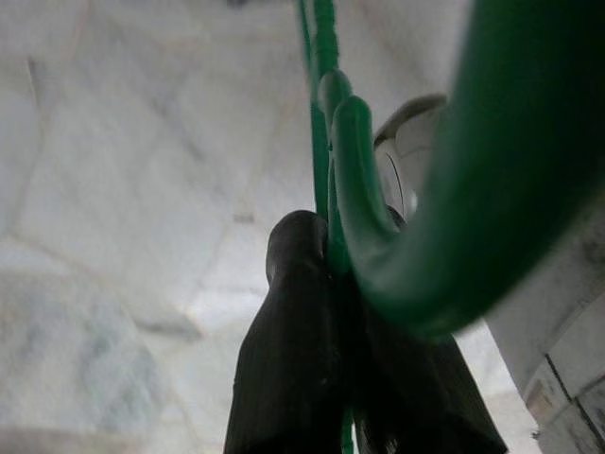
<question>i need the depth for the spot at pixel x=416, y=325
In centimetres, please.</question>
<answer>About 7.9 centimetres</answer>
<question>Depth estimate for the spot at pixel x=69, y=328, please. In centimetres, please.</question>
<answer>About 69.4 centimetres</answer>
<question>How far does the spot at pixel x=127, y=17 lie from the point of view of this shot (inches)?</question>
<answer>About 21.6 inches</answer>
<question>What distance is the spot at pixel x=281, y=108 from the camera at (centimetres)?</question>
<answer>About 57.4 centimetres</answer>
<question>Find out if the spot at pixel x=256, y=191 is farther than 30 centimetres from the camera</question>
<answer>Yes</answer>
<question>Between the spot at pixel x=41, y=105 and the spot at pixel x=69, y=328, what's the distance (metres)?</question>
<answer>About 0.392 metres</answer>
